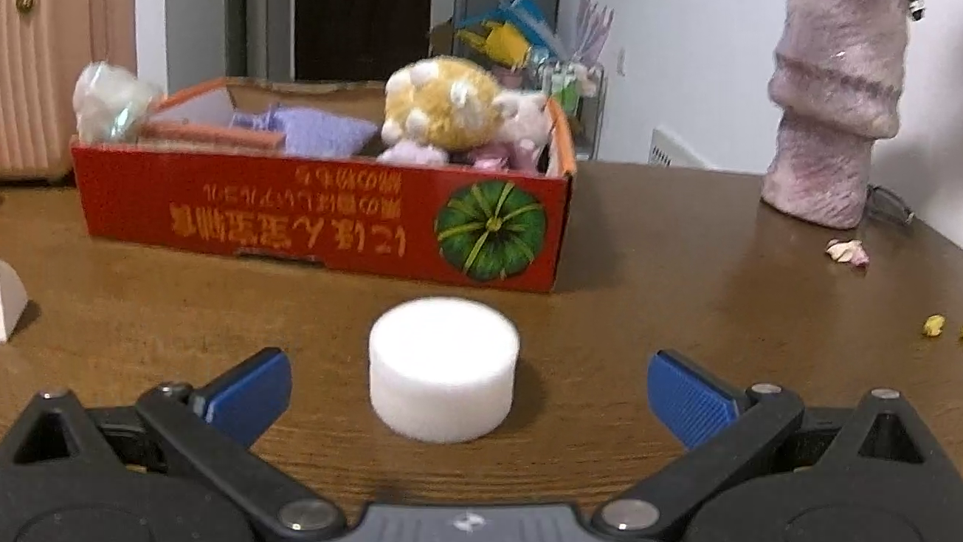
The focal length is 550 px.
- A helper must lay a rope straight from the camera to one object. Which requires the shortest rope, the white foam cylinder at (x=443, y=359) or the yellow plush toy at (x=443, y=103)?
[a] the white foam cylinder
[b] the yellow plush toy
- a
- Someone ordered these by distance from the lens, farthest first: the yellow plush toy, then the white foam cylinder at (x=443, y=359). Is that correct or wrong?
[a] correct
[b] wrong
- a
